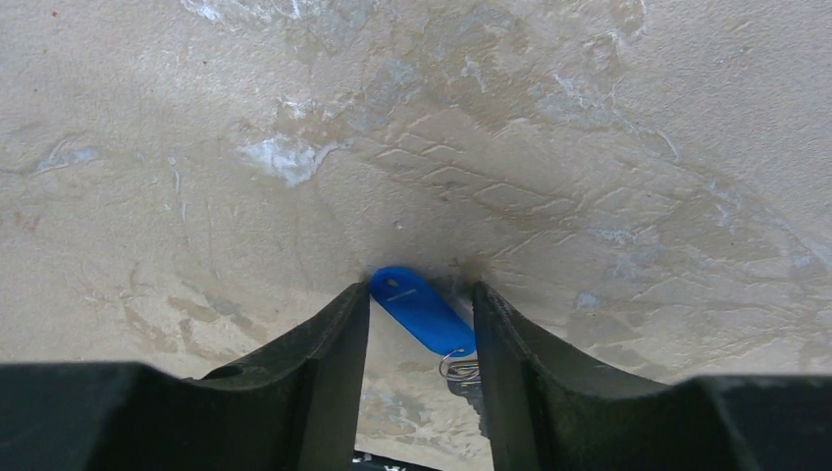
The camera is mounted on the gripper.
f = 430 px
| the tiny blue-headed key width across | 18 mm. |
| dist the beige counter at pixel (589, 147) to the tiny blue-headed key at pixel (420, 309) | 76 mm. |
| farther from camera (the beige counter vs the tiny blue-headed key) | The tiny blue-headed key. |
